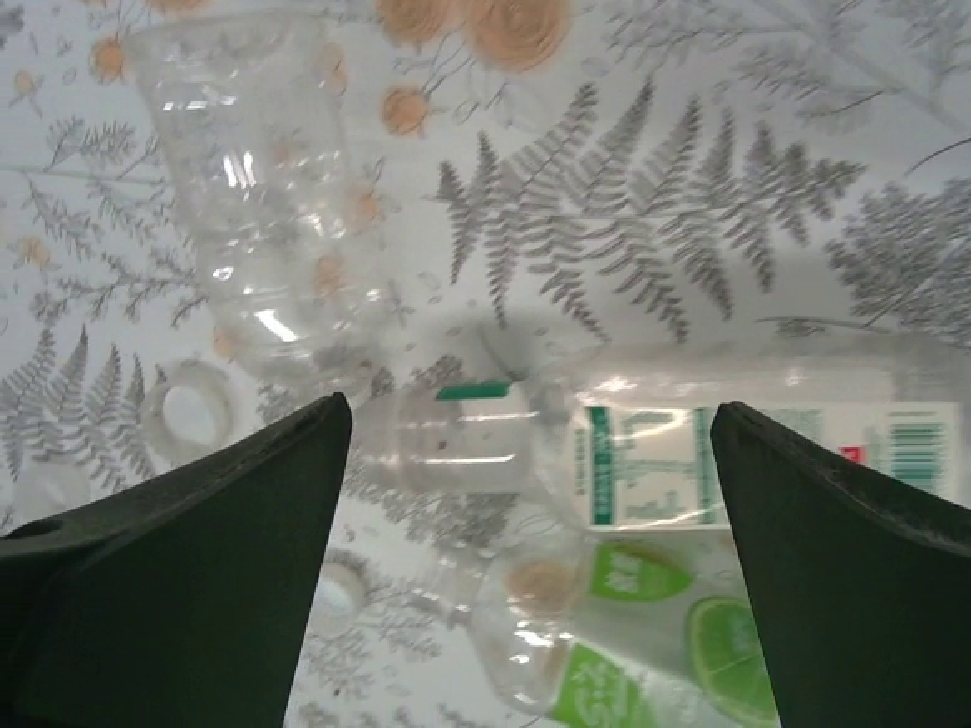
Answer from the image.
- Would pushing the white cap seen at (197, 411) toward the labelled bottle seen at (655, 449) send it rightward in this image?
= yes
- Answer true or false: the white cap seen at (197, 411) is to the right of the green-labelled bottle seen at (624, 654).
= false
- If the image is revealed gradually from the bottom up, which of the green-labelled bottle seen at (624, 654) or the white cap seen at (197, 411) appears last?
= the white cap
